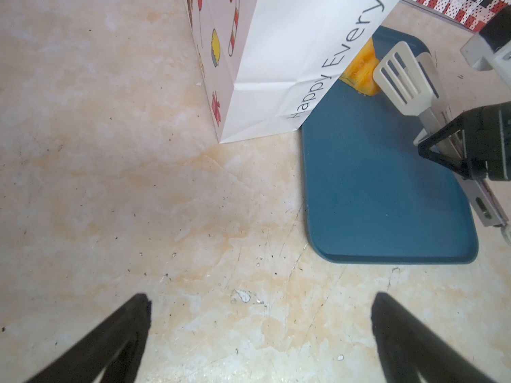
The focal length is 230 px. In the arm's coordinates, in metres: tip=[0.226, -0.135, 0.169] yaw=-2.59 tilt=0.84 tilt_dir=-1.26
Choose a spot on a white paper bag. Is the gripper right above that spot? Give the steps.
White paper bag: at (281, 31)
Where the gripper would land: (218, 283)
Offset right in the picture ≈ 0.015 m
Offset up in the picture ≈ 0.150 m
Picture right, in the arm's axes = (cos(yaw), sin(yaw)) = (cos(-2.59), sin(-2.59)) = (-0.852, -0.524)
Picture up, in the arm's axes = (-sin(yaw), cos(yaw)) = (0.524, -0.852)
Move = offset right × picture right + offset up × picture up = 0.015 × (-0.852, -0.524) + 0.150 × (0.524, -0.852) = (0.066, -0.136) m
New position = tip + move = (0.226, -0.135) + (0.066, -0.136) = (0.292, -0.271) m
Length of the move = √(0.066² + (-0.136)²) = 0.151 m
Lined up (within 0.02 m)? 0.151 ≥ 0.02, so no
